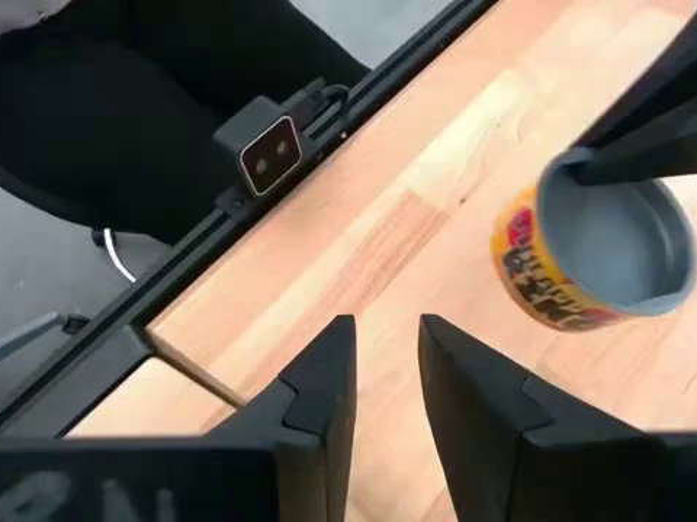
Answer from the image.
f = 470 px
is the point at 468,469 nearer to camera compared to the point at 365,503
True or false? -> true
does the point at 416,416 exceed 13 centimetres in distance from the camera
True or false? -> true
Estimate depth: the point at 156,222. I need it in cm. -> Around 56.5 centimetres.
